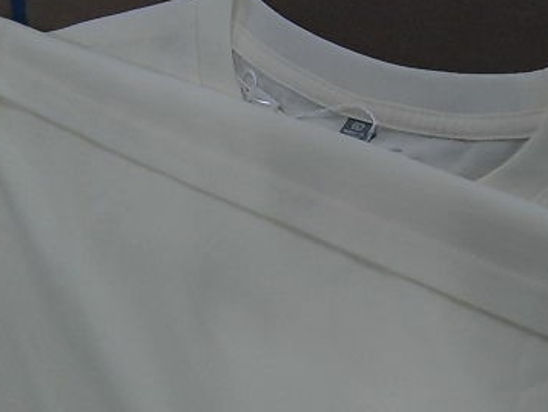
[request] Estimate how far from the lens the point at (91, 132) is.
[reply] 14.7 inches
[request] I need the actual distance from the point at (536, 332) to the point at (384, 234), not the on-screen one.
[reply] 2.9 inches
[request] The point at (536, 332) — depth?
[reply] 10.9 inches
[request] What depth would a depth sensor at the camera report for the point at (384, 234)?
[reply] 11.9 inches
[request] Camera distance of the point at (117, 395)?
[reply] 14.1 inches
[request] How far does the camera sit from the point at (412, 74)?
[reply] 12.0 inches
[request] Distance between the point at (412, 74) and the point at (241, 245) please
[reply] 4.3 inches
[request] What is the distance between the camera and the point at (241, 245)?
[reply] 13.2 inches
